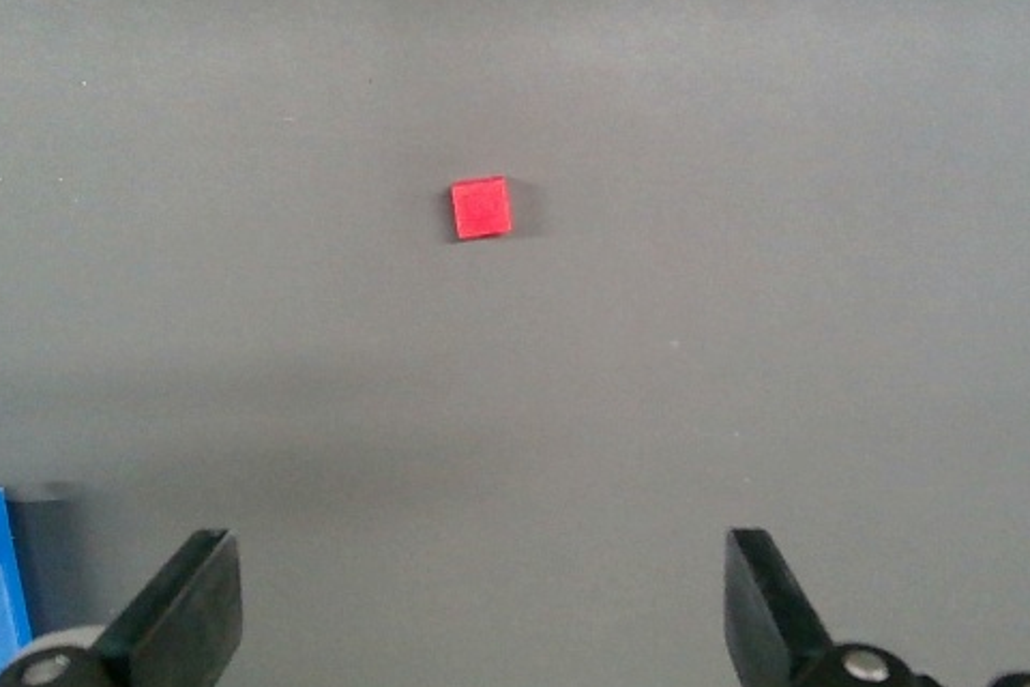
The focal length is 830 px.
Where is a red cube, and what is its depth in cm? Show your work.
Pixel: (479, 198)
Endpoints: (478, 178), (485, 238)
Span in pixels = √((485 - 478)² + (238 - 178)²) = 60 px
Actual span ≈ 4.1 cm
Distance = focal length × actual span / span in pixels = 830 × 4.1 / 60 = 56.7 cm
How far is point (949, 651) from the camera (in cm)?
66.8
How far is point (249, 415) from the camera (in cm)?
61.6
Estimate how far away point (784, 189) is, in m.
0.599
